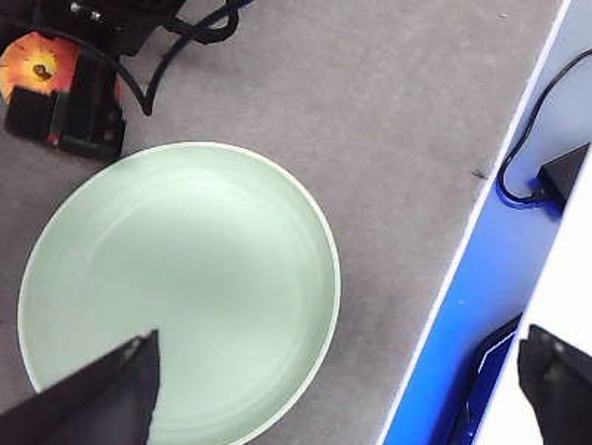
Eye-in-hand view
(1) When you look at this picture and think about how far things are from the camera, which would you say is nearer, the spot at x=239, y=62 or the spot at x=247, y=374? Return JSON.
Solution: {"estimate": "spot at x=247, y=374"}
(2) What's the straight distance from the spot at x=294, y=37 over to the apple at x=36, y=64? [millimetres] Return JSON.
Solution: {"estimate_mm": 179}
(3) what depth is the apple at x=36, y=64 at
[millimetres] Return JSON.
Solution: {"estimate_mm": 442}
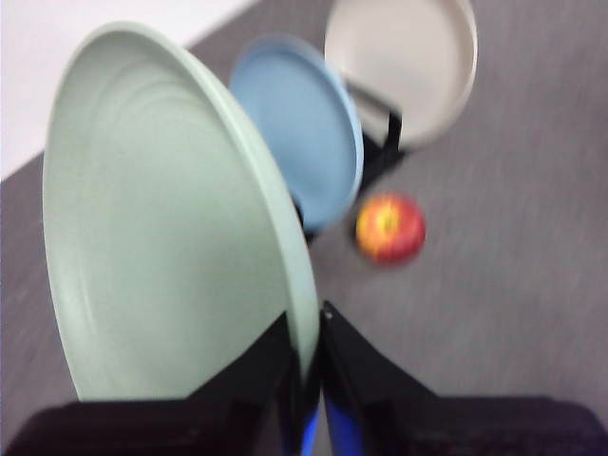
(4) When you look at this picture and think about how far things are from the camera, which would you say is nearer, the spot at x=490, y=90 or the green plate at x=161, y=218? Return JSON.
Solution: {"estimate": "green plate at x=161, y=218"}
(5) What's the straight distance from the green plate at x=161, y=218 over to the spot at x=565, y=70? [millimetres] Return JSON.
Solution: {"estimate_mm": 579}
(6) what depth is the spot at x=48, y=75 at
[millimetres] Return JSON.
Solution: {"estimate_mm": 595}
